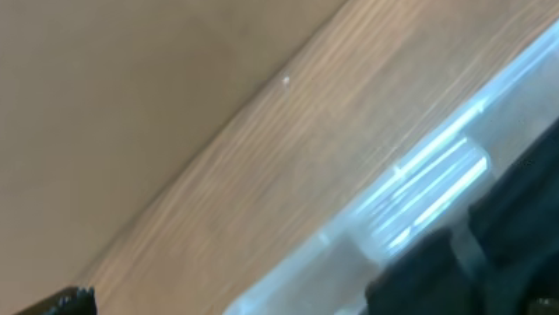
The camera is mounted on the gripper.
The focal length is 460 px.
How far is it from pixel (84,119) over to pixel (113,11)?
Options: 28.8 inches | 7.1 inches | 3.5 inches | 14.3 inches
3.5 inches
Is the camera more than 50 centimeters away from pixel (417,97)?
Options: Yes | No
No
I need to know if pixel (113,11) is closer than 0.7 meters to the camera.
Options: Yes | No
Yes
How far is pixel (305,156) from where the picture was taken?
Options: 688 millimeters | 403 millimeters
403 millimeters
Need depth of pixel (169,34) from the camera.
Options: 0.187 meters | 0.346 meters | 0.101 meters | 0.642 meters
0.346 meters
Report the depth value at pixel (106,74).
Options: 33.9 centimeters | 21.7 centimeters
33.9 centimeters
